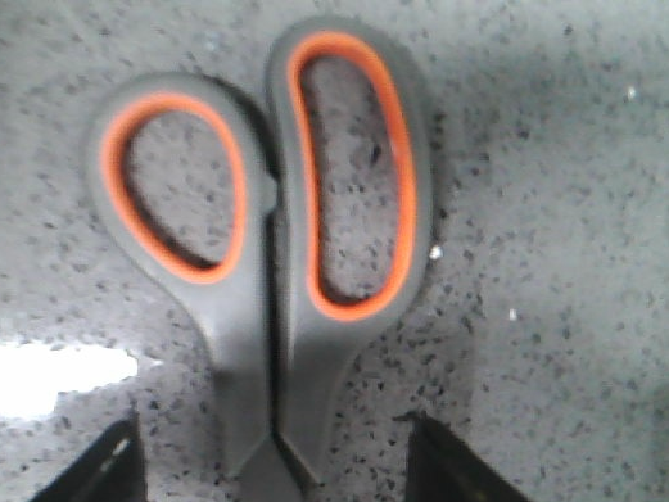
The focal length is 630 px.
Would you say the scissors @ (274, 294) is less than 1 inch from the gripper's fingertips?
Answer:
no
